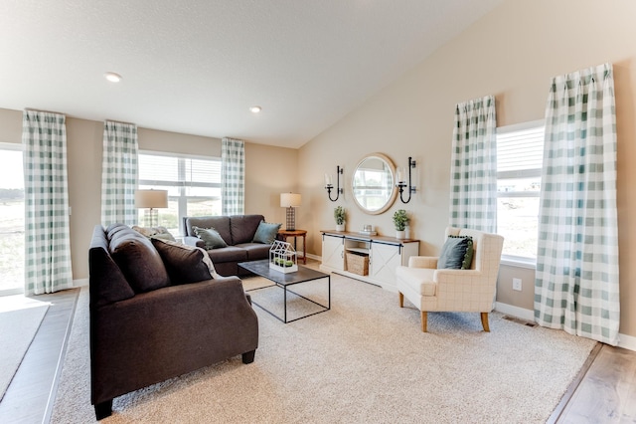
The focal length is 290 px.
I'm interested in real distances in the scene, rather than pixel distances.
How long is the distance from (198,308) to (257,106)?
3378 millimetres

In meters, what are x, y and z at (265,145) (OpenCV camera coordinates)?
(-1.07, -1.35, 6.00)

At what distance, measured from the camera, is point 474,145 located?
3.40 meters

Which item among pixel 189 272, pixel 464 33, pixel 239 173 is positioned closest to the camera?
pixel 189 272

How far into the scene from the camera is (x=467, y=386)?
1950 millimetres

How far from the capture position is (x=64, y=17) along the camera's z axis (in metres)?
2.52

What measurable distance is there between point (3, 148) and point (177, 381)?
13.2ft

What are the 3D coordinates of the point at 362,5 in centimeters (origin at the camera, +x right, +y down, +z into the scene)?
(44, -205, 292)

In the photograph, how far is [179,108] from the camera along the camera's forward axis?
4215 millimetres

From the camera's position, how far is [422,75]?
401cm

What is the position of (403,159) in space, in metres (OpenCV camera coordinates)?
(1.27, -0.77, 4.32)

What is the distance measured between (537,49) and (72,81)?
196 inches

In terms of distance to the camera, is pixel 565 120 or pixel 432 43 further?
pixel 432 43

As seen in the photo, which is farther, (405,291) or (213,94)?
(213,94)

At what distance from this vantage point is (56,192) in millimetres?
3861

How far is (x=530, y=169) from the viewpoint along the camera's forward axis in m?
3.14

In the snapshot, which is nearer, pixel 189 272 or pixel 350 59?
pixel 189 272

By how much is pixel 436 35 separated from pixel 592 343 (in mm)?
3542

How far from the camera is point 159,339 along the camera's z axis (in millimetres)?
1798

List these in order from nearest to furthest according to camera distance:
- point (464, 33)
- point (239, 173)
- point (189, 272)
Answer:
point (189, 272) → point (464, 33) → point (239, 173)

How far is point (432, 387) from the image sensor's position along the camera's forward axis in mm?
1938

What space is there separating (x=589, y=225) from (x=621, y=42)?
157 centimetres

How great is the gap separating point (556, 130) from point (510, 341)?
201 cm
